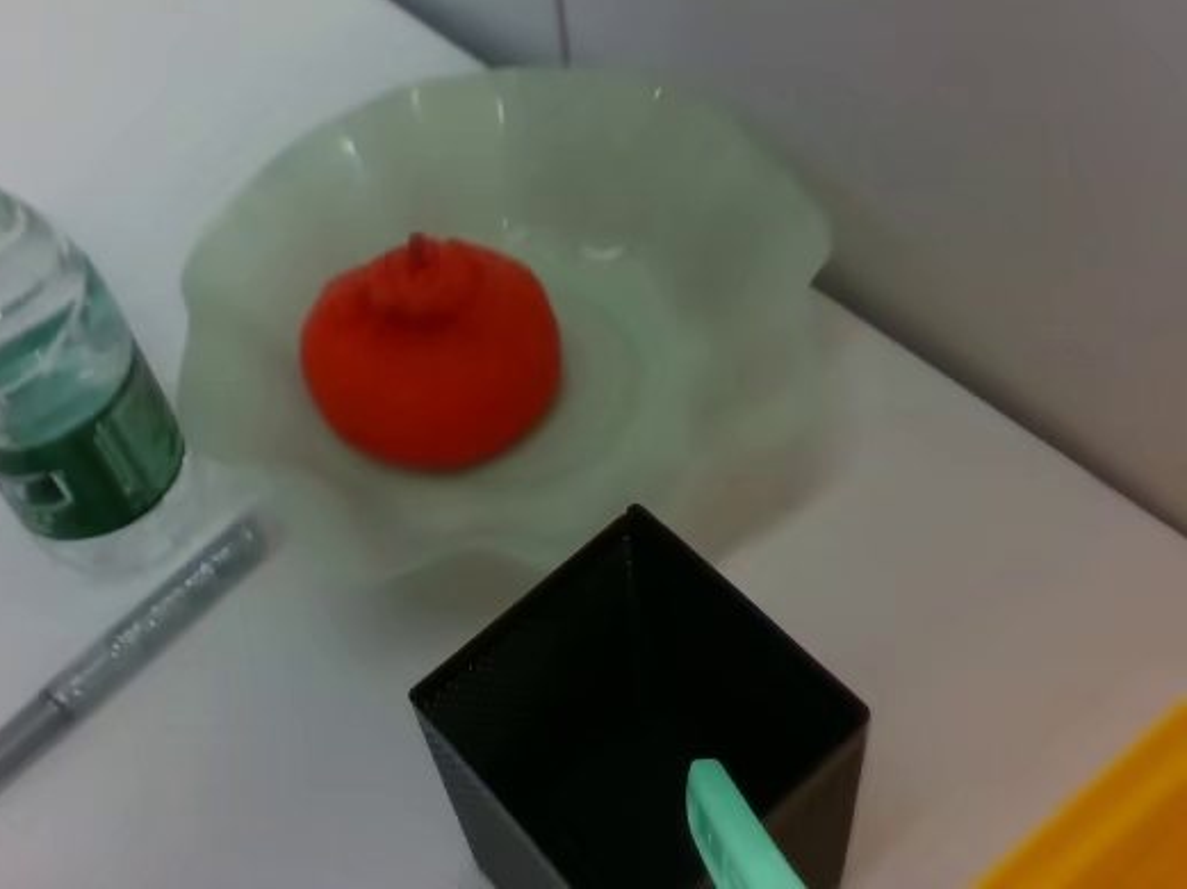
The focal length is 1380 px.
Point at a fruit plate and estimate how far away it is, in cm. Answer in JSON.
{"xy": [673, 245], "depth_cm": 49.5}
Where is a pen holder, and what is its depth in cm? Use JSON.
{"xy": [566, 723], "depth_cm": 36.8}
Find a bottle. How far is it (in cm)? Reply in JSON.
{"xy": [10, 331], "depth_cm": 37.5}
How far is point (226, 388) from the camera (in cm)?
44.8
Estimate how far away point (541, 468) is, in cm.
46.4
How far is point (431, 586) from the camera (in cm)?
44.3
